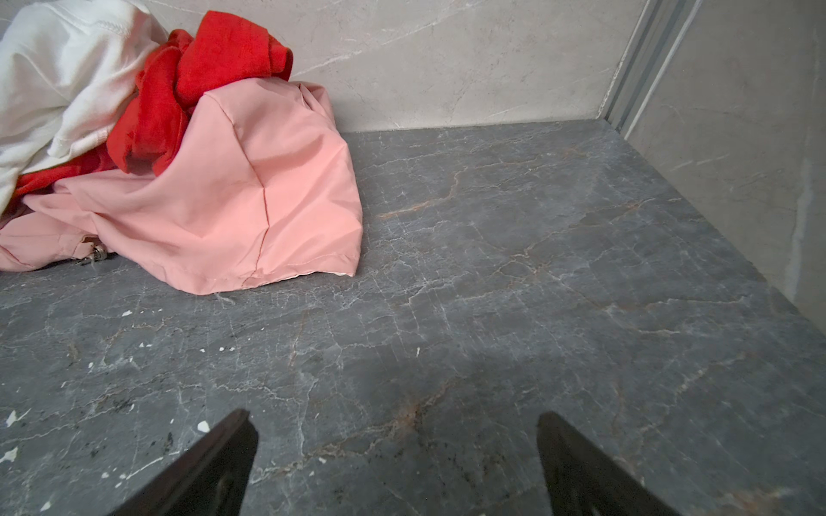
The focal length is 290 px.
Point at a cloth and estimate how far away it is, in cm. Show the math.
Location: (230, 52)
Opposite edges: (107, 146), (265, 29)
Apparent size = √((265 - 107)² + (146 - 29)²) = 197 px
Actual size ≈ 15.8 cm
Depth = focal length × actual size / apparent size = 290 × 15.8 / 197 = 23.3 cm
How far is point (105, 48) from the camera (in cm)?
23.4
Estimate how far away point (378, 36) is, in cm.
34.7
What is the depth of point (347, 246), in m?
0.231
